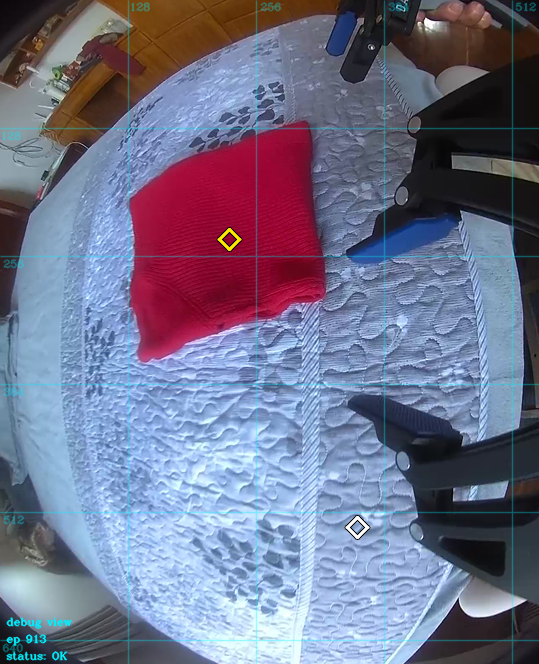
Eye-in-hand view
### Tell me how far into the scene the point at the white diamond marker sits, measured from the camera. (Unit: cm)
18.5

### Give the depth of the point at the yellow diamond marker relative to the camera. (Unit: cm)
24.8

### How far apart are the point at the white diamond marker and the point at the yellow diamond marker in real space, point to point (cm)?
31.1

